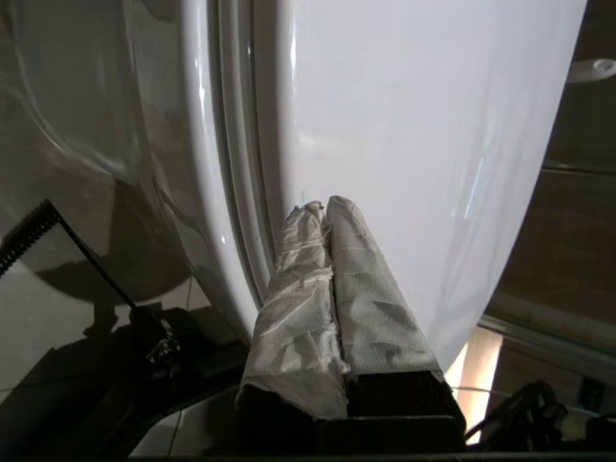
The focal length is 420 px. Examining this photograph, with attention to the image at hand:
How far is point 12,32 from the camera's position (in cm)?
45.3

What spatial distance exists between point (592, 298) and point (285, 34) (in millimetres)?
1645

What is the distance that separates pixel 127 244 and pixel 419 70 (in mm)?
506

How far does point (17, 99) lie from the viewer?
46.7cm

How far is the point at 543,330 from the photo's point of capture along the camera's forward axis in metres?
1.204

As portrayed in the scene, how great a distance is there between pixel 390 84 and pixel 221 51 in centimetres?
8.0

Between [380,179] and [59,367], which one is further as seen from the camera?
[59,367]

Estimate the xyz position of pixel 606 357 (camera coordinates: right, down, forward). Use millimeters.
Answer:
(751, 318, 1078)

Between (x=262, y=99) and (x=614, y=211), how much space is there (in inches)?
64.34

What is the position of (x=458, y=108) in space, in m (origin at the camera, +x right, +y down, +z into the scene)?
(0.087, -0.072, 0.248)

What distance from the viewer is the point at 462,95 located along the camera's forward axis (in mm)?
247

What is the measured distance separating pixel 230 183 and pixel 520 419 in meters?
0.540

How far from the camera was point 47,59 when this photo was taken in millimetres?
426

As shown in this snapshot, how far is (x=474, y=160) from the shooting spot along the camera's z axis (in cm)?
28.0

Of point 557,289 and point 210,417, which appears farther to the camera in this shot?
point 557,289

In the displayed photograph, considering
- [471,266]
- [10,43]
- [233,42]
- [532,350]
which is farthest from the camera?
[532,350]

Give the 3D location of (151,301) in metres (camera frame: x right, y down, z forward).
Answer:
(-0.247, 0.112, 0.638)

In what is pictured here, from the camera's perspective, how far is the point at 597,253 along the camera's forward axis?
56.96 inches

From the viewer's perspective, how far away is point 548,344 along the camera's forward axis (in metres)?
1.156

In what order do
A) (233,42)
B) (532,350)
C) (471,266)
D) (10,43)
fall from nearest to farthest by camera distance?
(233,42), (471,266), (10,43), (532,350)

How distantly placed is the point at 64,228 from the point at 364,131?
482mm

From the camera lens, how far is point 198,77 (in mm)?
165
